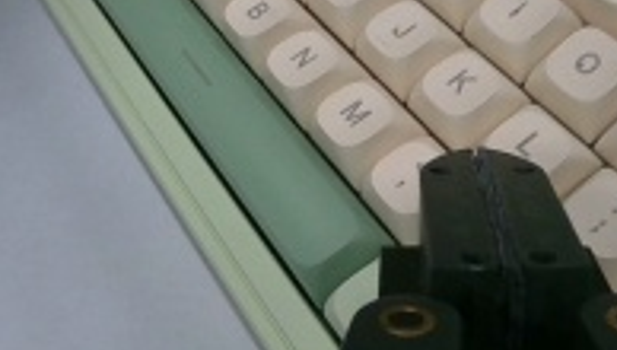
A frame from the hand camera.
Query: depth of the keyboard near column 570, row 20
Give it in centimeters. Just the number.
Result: 12.6
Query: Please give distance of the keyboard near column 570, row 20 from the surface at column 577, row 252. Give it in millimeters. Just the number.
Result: 70
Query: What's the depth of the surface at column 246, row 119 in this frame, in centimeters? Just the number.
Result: 14.2
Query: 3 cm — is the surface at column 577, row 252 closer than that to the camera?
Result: No
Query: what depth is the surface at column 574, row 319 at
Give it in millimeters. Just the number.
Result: 68
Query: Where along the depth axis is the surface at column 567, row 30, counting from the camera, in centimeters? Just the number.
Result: 12.6
